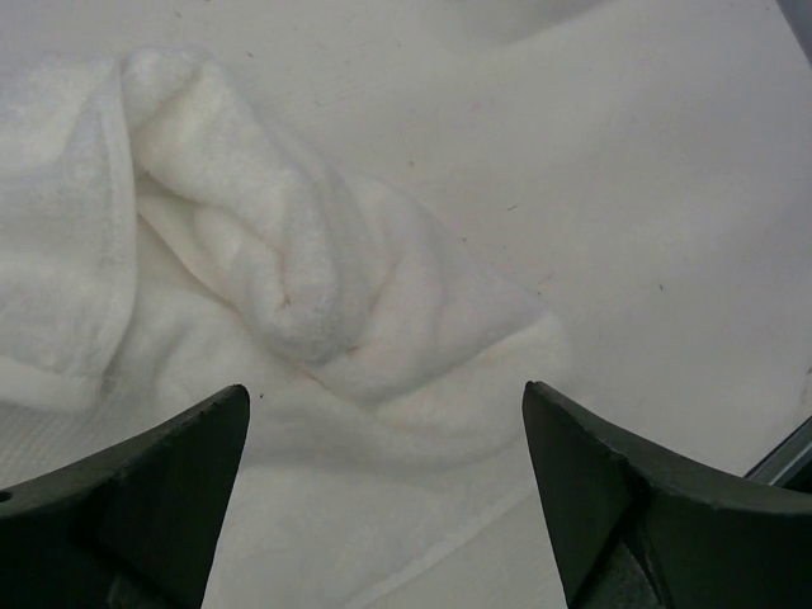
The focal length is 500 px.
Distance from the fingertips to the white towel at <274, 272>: 0.106 metres.
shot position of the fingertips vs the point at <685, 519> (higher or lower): Higher.
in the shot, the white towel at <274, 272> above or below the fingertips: Above.
